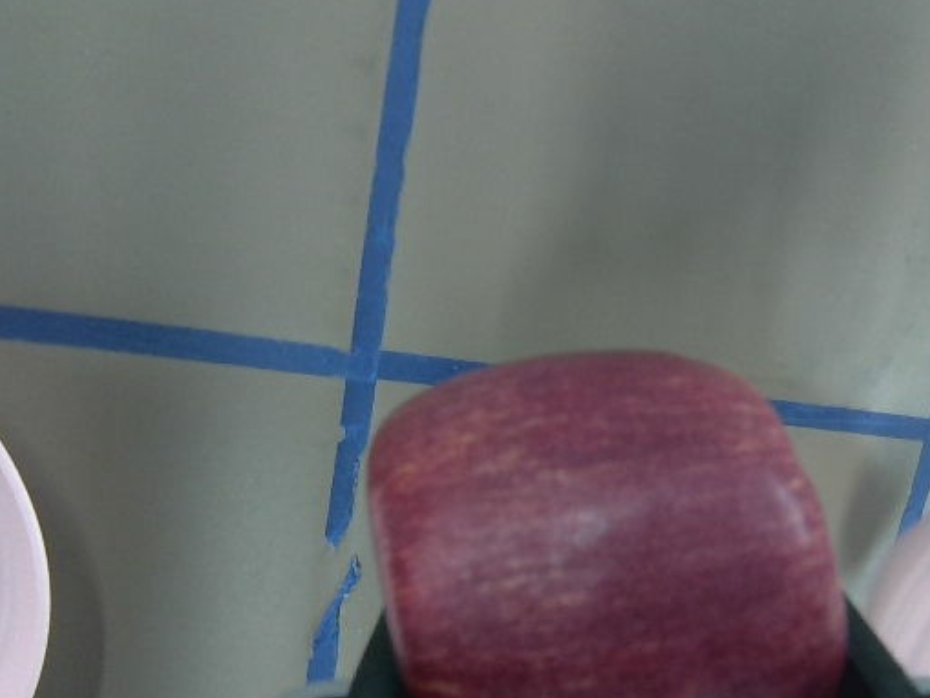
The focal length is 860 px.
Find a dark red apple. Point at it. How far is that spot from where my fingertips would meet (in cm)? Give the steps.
Where the fingertips would meet: at (615, 633), depth ≈ 15.9 cm
Dark red apple: at (614, 602), depth ≈ 11.5 cm
Forward = object depth − fingertip depth = 11.5 − 15.9 = -4.4 cm
Right of the fingertips ≈ -0.3 cm
Down from the fingertips ≈ -1.5 cm
Straight-line distance = √(forward² + right² + down²) = √((-4.4)² + (-0.3)² + (-1.5)²) = 4.7 cm
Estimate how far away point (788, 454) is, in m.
0.136
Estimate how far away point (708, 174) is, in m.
0.302
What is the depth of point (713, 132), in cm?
29.9
